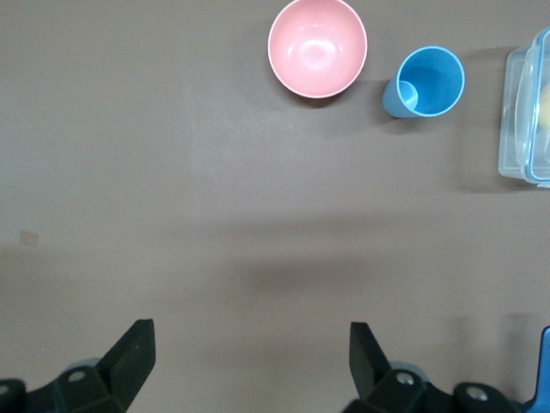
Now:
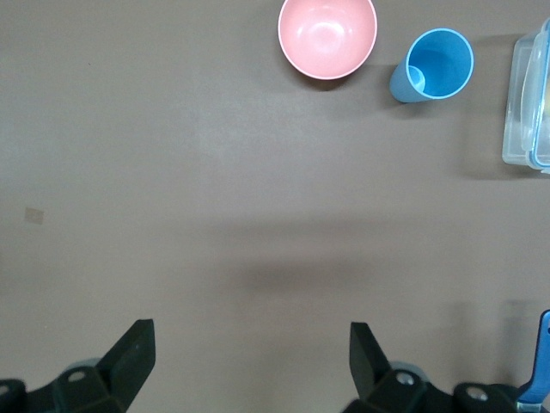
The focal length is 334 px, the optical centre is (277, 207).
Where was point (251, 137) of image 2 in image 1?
[244, 155]
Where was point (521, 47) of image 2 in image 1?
[513, 60]
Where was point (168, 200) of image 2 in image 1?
[163, 221]
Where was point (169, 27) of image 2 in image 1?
[160, 48]
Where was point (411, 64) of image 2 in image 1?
[403, 79]
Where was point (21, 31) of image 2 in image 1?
[13, 56]
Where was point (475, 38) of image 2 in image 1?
[466, 52]
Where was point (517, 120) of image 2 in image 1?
[512, 134]
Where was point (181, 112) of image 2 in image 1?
[174, 132]
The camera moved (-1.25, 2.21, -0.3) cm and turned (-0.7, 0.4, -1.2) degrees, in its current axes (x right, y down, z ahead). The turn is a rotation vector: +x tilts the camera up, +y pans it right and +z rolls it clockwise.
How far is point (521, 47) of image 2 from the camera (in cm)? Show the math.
Match in image 1: (513, 60)
Lens distortion: small
Without the rotation = (513, 60) rotated by (0.7, -0.4, 1.2) degrees = (514, 61)
Disparity in y = 61 - 47 = 14 px
Pixels from centre = 61 - 207 = -146 px
Depth = (focal length * move down - pixels from centre * move ahead) / disparity = (334 * 2.21 - (-146) * (-0.3)) / 14 = (738.14 - 43.8) / 14 = 694.34 / 14 = 49.6 cm
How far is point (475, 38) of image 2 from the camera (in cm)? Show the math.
Match in image 1: (466, 52)
Lens distortion: small
Without the rotation = (466, 52) rotated by (0.7, -0.4, 1.2) degrees = (467, 52)
Disparity in y = 52 - 38 = 14 px
Pixels from centre = 52 - 207 = -155 px
Depth = (focal length * move down - pixels from centre * move ahead) / disparity = (334 * 2.21 - (-155) * (-0.3)) / 14 = (738.14 - 46.5) / 14 = 691.64 / 14 = 49.4 cm
